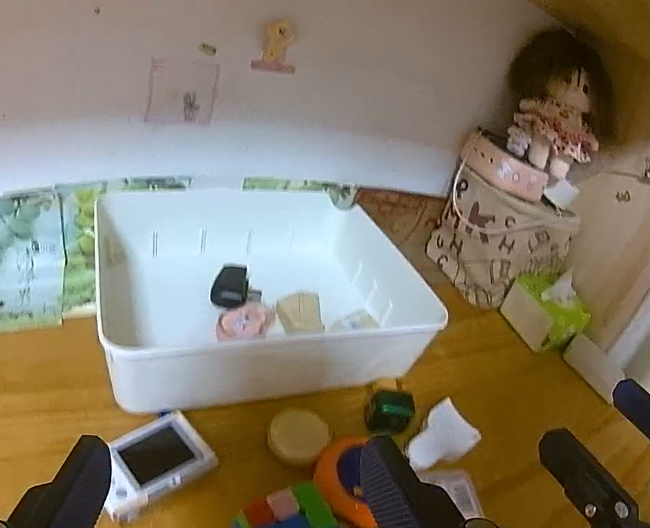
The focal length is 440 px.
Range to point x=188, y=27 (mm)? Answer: 368
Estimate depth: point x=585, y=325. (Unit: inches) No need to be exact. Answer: 23
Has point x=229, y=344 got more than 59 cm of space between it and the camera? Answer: no
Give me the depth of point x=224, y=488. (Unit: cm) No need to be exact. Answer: 29
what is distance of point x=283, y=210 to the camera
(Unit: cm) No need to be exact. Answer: 53
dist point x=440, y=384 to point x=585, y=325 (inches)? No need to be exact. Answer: 13
